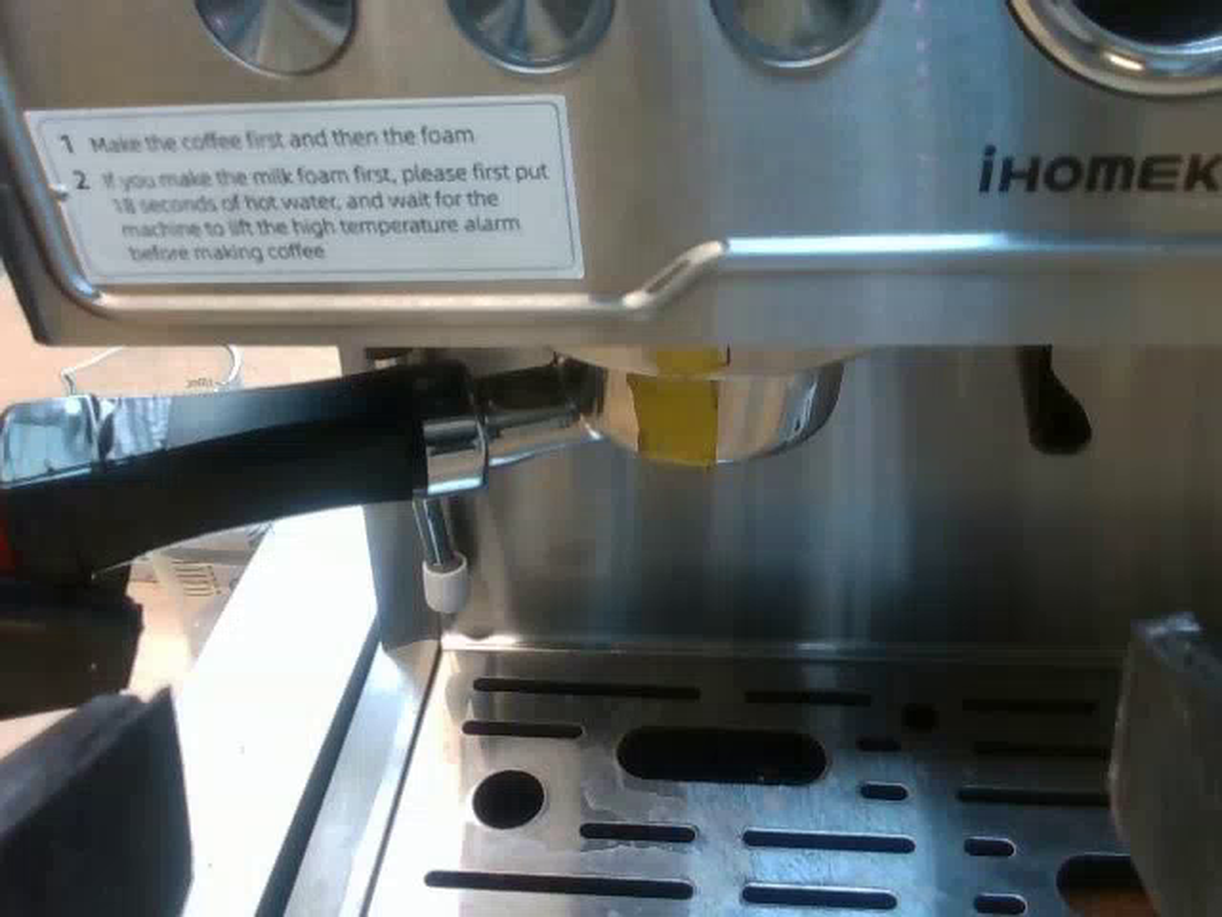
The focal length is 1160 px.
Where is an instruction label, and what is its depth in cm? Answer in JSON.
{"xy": [306, 191], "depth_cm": 15.2}
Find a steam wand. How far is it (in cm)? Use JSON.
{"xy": [440, 554], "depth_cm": 32.8}
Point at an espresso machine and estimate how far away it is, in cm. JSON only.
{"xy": [860, 249], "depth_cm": 15.1}
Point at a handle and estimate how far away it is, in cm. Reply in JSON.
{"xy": [251, 467], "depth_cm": 20.9}
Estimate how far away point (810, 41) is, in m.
0.136
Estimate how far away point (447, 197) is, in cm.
15.1
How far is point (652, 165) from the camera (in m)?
0.146
